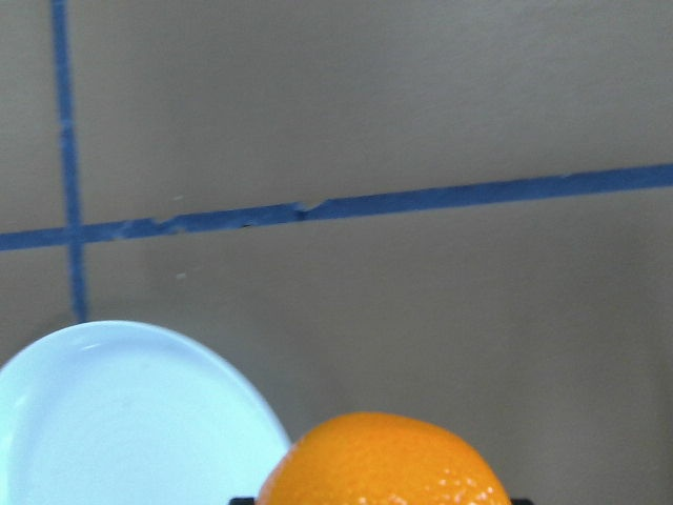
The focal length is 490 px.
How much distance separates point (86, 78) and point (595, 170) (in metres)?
0.26

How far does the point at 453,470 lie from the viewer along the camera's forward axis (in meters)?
0.13

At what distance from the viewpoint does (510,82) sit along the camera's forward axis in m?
0.22

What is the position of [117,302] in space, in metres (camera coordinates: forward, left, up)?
(0.257, 0.117, -0.027)

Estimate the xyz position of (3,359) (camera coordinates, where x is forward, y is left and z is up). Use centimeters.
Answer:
(27.0, 18.6, -6.0)

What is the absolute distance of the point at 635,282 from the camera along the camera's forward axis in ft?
0.69

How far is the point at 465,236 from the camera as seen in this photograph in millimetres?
224

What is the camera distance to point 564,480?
21.3 centimetres

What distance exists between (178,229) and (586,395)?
20.9cm

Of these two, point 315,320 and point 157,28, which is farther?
point 157,28

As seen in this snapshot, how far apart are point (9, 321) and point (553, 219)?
0.29 metres

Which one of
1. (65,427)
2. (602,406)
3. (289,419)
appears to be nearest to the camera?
(602,406)

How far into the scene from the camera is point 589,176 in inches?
8.47

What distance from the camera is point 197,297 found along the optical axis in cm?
24.8

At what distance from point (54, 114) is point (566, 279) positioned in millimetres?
278

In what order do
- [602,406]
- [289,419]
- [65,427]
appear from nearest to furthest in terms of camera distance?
[602,406], [289,419], [65,427]

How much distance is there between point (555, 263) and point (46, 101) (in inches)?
10.98

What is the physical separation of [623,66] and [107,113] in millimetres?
255

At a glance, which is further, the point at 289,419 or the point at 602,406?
the point at 289,419

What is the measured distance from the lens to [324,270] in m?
0.24

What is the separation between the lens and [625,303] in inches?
8.30

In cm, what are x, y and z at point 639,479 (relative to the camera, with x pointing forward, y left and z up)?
(20.7, -12.9, -9.8)

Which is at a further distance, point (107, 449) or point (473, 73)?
point (107, 449)
